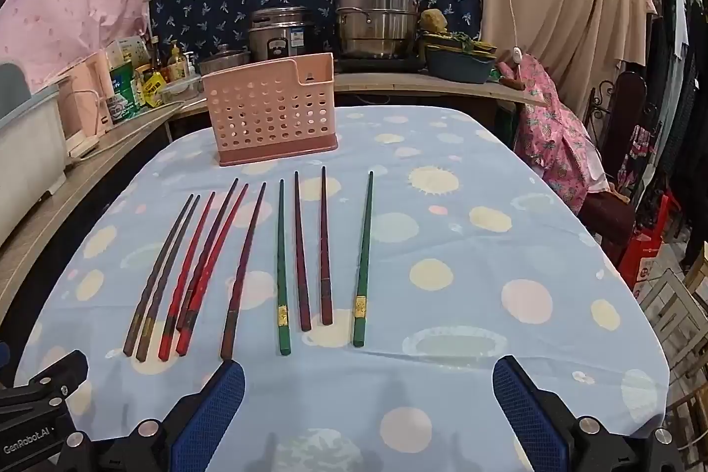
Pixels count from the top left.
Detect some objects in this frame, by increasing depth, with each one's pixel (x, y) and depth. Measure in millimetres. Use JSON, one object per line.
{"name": "brown chopstick", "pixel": [143, 347], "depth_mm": 195}
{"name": "brown chopstick", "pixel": [227, 345], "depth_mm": 197}
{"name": "brown chopstick", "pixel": [132, 335], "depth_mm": 201}
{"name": "dark red chopstick", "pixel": [168, 329], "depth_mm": 205}
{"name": "green chopstick", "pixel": [283, 321], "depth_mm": 211}
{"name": "dark red chopstick", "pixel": [326, 310], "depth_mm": 221}
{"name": "green chopstick", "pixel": [360, 300], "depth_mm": 224}
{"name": "dark red chopstick", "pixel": [195, 303], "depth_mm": 224}
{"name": "dark red chopstick", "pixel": [302, 286], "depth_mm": 237}
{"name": "pink plastic basket", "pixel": [284, 107], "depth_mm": 370}
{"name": "silver rice cooker", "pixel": [274, 33], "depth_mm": 735}
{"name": "yellow bottle", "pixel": [176, 64], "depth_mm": 780}

